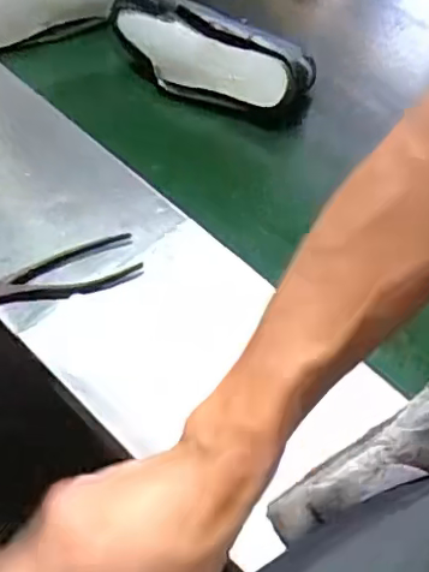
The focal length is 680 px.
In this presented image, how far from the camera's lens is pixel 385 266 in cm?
34.5

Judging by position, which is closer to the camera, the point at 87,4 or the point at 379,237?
the point at 379,237

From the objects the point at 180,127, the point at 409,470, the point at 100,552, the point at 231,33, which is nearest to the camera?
the point at 100,552

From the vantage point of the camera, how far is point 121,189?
0.797m

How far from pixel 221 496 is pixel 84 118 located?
73.2 cm

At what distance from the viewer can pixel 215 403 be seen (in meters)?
0.359

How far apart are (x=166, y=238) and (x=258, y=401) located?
41.9 centimetres

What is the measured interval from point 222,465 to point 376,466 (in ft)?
0.824

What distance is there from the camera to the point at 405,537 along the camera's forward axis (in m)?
0.405

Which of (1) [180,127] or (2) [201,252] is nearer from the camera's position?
(2) [201,252]

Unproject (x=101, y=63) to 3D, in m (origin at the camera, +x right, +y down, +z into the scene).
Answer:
(-0.150, -0.302, 0.973)

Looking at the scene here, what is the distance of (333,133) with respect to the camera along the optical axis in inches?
39.24

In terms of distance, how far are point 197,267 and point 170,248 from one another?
3.6 centimetres

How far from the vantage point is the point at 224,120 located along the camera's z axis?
939 mm

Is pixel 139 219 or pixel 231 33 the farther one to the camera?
pixel 231 33

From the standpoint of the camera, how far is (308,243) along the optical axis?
0.364 metres

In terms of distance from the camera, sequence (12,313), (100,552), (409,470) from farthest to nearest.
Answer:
(12,313)
(409,470)
(100,552)

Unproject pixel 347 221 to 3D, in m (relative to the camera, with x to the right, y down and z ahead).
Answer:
(0.072, -0.034, 0.361)

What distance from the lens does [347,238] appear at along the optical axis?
0.357 m

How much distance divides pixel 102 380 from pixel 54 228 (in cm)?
17.5

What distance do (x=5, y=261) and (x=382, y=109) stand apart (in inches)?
22.44

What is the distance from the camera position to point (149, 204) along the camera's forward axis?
78.0 centimetres

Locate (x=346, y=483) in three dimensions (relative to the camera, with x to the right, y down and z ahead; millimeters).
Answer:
(109, 163, 544)
